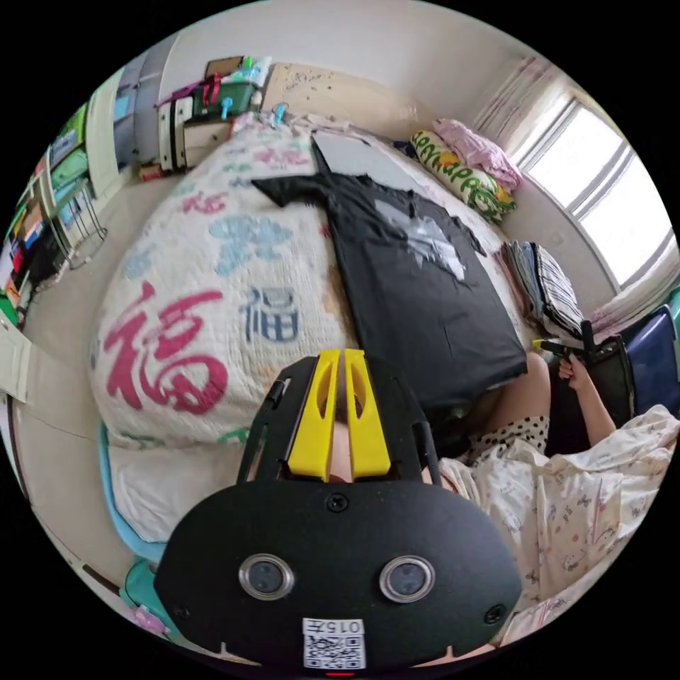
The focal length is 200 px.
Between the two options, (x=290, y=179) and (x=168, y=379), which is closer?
(x=168, y=379)

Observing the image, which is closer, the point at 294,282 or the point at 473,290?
the point at 294,282

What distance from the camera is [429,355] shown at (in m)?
0.354

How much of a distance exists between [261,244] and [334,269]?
0.160m

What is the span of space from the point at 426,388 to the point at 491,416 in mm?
514

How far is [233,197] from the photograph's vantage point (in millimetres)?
390

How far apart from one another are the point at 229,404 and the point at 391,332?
0.289m

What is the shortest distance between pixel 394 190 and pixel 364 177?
13.6 cm

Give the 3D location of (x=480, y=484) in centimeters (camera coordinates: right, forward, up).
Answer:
(34.1, 34.6, -33.6)

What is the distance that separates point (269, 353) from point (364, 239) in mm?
339

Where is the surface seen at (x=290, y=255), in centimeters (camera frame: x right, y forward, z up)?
(-10.0, 36.0, 18.1)

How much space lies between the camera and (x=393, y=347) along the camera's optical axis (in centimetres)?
33.3

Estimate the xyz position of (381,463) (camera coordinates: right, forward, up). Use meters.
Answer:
(0.014, 0.061, -0.040)

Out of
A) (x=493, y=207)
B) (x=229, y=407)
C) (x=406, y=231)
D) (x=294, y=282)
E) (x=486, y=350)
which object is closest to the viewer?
(x=229, y=407)

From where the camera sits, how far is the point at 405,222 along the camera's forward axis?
0.526 m

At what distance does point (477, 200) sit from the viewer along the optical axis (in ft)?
3.726

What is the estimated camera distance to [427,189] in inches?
34.87

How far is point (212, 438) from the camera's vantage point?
0.275m

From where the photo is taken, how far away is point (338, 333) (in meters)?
0.317

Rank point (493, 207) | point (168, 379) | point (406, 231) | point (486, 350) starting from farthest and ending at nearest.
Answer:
point (493, 207) > point (406, 231) > point (486, 350) > point (168, 379)

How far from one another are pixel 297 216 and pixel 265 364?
0.374 meters

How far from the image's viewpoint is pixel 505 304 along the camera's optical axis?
1.981 ft

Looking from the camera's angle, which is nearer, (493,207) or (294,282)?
(294,282)
